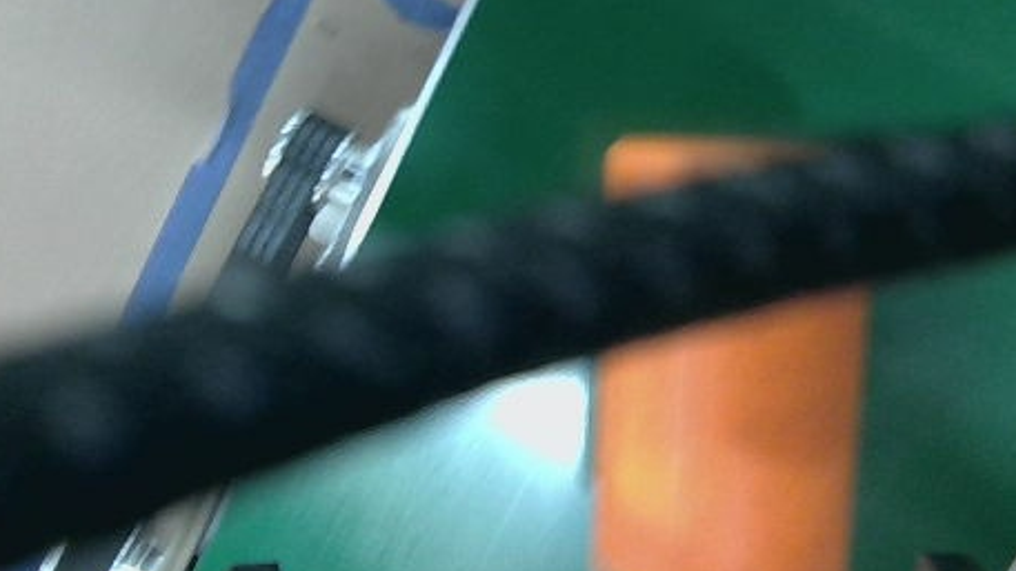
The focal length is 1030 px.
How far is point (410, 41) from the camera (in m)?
0.269
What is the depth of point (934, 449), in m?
0.207
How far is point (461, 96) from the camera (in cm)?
20.0
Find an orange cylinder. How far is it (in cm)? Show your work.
Position in the image: (723, 418)
Endpoints: (595, 452), (855, 466)
Size in the image = sqrt((855 - 595)**2 + (466 - 452)**2) = 260 px
Real size ~ 4.7 cm
Distance from the camera = focal length * real size / size in the image = 1030 * 4.7 / 260 = 18.6 cm
